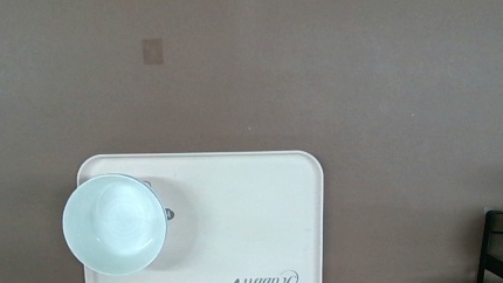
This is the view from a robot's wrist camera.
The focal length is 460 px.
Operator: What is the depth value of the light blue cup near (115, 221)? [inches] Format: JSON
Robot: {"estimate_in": 22.2}
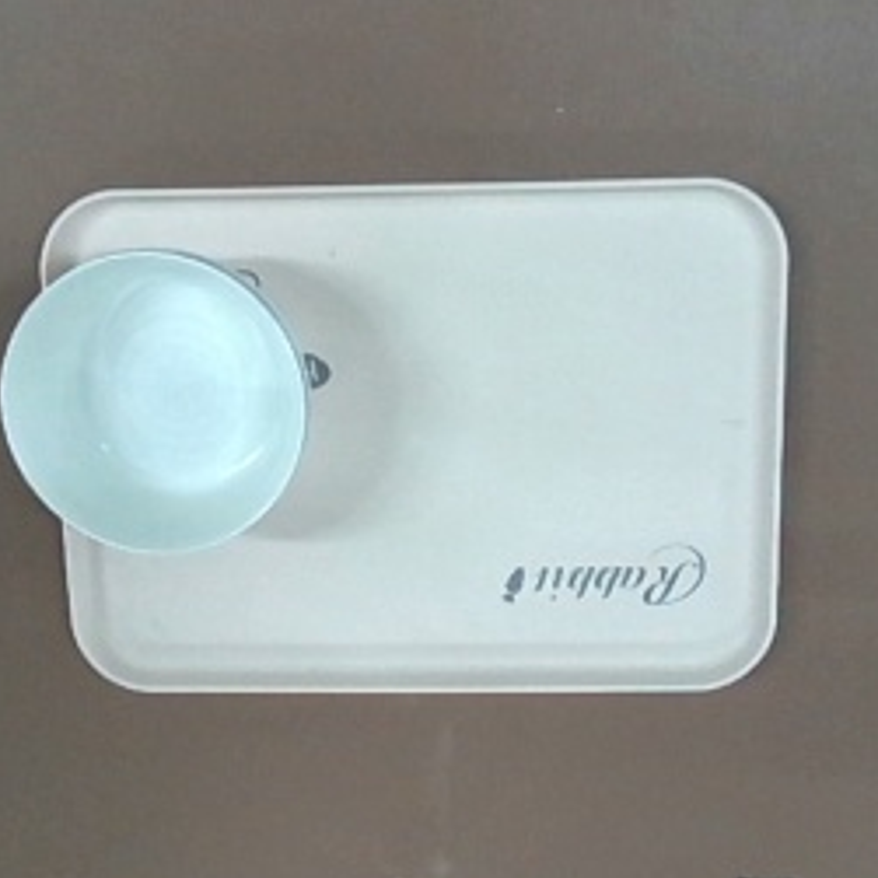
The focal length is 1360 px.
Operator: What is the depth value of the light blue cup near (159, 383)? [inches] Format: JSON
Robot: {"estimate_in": 22.1}
